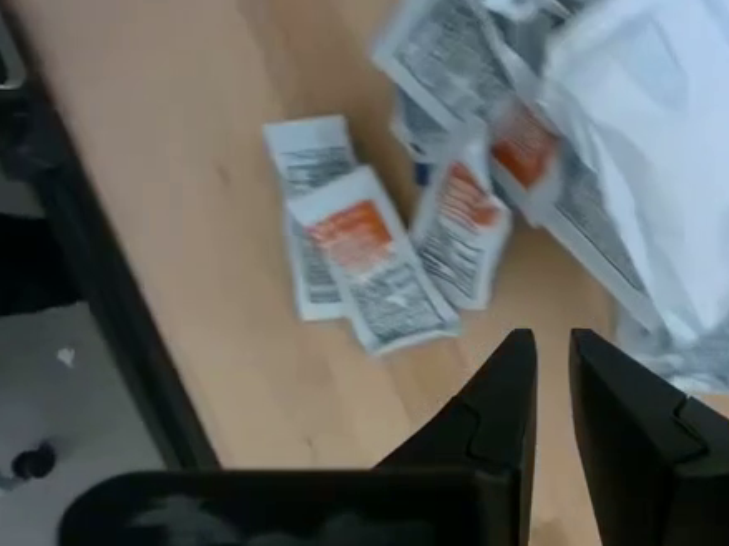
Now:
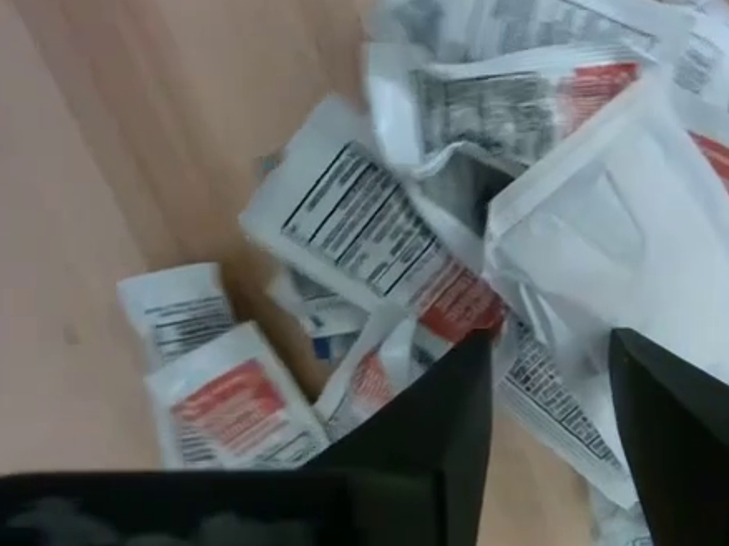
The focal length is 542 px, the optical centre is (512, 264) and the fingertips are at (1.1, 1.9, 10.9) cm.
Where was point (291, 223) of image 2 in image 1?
[400, 50]
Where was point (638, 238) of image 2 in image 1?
[679, 82]
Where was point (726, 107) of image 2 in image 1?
out of view
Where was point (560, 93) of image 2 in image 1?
out of view
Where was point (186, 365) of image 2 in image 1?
[315, 200]
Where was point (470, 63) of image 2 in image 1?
out of view
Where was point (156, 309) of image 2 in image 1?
[291, 153]
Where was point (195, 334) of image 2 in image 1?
[322, 176]
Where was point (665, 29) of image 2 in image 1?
out of view
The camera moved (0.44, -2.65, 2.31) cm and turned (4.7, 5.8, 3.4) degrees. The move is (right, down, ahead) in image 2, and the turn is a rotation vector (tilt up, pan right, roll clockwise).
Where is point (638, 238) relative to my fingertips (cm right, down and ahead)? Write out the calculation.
Match in image 1: (679, 82)
Lens distortion: small
With the camera's turn undone = (679, 82) rotated by (-4.7, -5.8, -3.4) degrees = (608, 127)
Parallax in y = 127 - 238 = -111 px
Pixels from centre = 127 - 264 = -137 px
Depth = (focal length × move down - pixels from centre × move ahead) / parallax = (542 × (-2.65) - (-137) × 2.31) / (-111) = (-1436.3 - (-316.47)) / (-111) = -1119.83 / (-111) = 10.1 cm
Right of the camera = (x - centre x) × depth / focal length = (638 - 512) × 10.1 / 542 = 2.3 cm
Down from the camera = (y - centre y) × depth / focal length = (238 - 264) × 10.1 / 542 = -0.5 cm
Offset = (right, down, depth) - fingertips = (2.3, -0.5, 10.1) - (1.1, 1.9, 10.9) = (1.2, -2.4, -0.8) cm
Between the fingers? no
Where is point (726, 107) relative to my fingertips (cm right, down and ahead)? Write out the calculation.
Match in image 1: out of view, so can't triangulate
Depth ≈ 11.8 cm
Right of the camera = (x - centre x) × depth / focal length = (726 - 512) × 11.8 / 542 = 4.7 cm
Down from the camera = (y - centre y) × depth / focal length = (107 - 264) × 11.8 / 542 = -3.4 cm
Offset = (right, down, depth) - fingertips = (4.7, -3.4, 11.8) - (1.1, 1.9, 10.9) = (3.6, -5.3, 0.9) cm
Between the fingers? no
